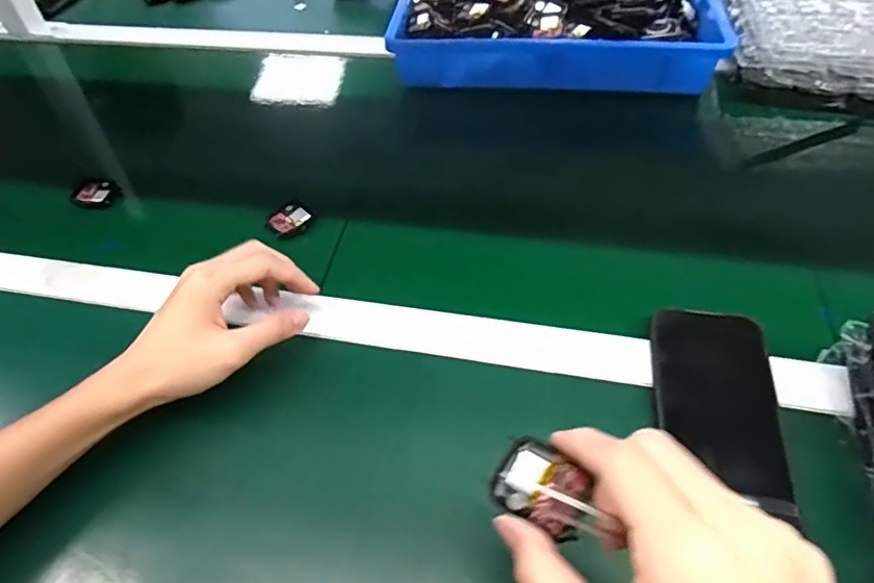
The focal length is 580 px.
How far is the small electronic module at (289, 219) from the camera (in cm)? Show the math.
Endpoints: (271, 233), (308, 210)
Actual size ~ 4.2 cm
Size in the image = sqrt((308 - 271)**2 + (233 - 210)**2) = 44 px
Distance = focal length * actual size / size in the image = 580 * 4.2 / 44 = 55.4 cm
